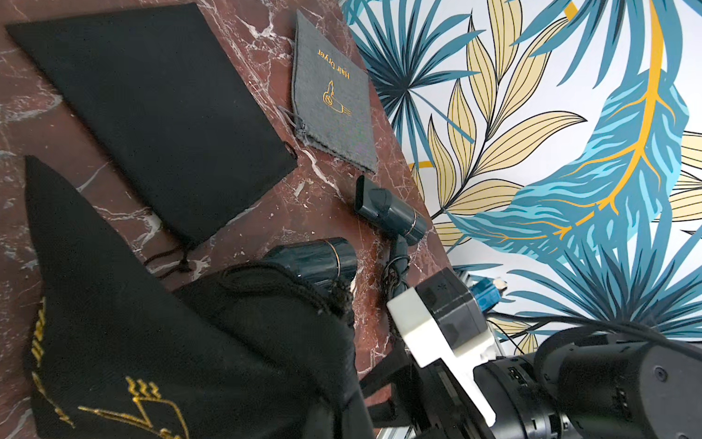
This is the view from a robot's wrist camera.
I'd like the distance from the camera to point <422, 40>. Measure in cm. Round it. 71
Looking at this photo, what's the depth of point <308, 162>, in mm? 513
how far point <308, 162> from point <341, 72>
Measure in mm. 239
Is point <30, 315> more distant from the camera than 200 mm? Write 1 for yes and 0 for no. 1
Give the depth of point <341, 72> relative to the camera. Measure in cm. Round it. 64
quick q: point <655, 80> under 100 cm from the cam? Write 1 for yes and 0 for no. 1
